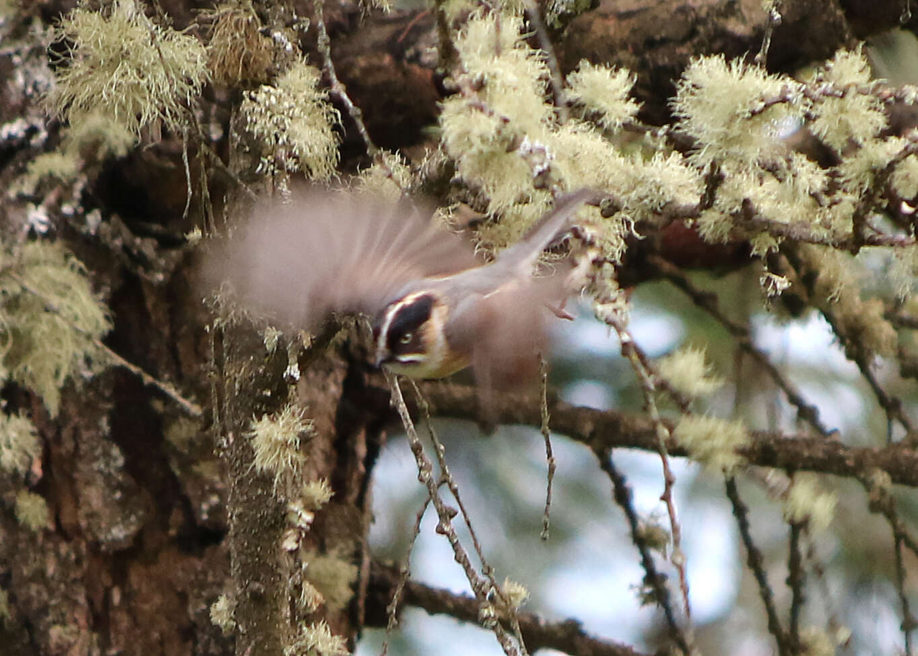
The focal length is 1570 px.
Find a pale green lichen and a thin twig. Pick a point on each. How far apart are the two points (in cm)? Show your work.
Pale green lichen: pixel (733, 110), depth ≈ 37.4 cm
Thin twig: pixel (662, 451), depth ≈ 33.9 cm
Gap across the image ≈ 8.1 cm
Depth gap = 37.4 − 33.9 = 3.5 cm
Distance = √(gap across the image² + depth gap²) = √(8.1² + 3.5²) = 8.8 cm
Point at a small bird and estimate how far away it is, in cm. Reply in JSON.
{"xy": [398, 280], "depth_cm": 42.5}
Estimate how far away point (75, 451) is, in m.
0.54
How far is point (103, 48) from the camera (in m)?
0.42
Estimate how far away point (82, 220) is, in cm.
54.0
